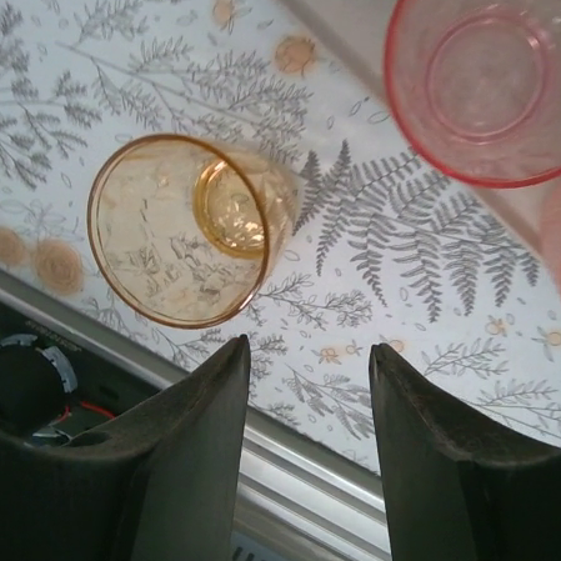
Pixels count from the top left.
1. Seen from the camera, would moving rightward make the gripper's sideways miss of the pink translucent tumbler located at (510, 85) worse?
No.
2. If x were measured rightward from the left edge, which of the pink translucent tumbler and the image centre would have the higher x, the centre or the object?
The object.
